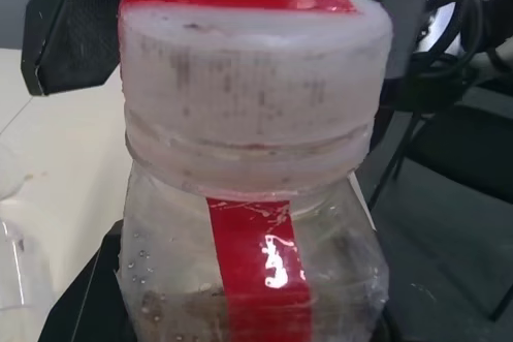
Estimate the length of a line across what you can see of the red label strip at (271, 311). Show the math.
Physical size ≈ 1.1 cm
Opposite edges: (229, 317), (310, 307)
Size in pixels = √((310 - 229)² + (317 - 307)²) = 82 px
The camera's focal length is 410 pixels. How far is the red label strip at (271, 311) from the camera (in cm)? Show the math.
Distance from the camera = focal length · physical size / size in pixels = 410 · 1.1 / 82 = 5.5 cm
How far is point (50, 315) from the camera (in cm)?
6.4
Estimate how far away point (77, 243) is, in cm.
30.4
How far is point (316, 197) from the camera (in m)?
0.061
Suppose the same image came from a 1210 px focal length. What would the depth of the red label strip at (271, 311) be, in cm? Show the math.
Distance from the camera = focal length · physical size / size in pixels = 1210 · 1.1 / 82 = 16.2 cm
